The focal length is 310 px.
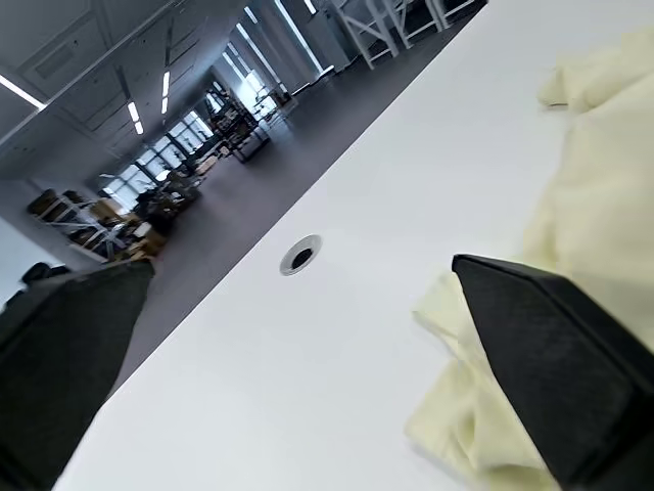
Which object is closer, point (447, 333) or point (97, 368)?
point (97, 368)

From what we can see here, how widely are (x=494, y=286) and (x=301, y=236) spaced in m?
0.393

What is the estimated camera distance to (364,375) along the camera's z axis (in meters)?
0.211

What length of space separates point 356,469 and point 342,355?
0.080m

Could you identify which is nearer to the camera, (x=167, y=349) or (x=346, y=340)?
(x=346, y=340)

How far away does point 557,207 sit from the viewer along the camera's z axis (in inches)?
7.79

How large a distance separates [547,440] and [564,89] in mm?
344

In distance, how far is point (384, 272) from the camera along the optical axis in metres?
0.279

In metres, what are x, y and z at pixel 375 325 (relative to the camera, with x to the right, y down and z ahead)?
(0.036, 0.050, 0.237)

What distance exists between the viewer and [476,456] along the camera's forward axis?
5.19 inches

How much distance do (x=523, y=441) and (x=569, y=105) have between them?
0.287 metres

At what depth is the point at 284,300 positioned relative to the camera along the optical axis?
1.193ft

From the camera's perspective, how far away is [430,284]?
23.2 centimetres

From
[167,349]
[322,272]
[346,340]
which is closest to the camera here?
[346,340]

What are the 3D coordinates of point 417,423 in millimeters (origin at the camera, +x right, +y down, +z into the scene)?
(47, 86, 163)

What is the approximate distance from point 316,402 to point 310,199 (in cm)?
38.0

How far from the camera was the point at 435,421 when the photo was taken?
0.517 ft

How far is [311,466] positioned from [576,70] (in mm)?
407

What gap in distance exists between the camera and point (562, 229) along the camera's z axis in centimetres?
18.1

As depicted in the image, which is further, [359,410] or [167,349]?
[167,349]

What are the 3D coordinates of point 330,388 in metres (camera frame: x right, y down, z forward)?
(0.001, 0.092, 0.223)

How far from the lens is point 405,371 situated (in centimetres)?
19.2

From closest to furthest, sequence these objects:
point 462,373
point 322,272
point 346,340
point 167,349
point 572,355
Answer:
point 572,355 → point 462,373 → point 346,340 → point 322,272 → point 167,349
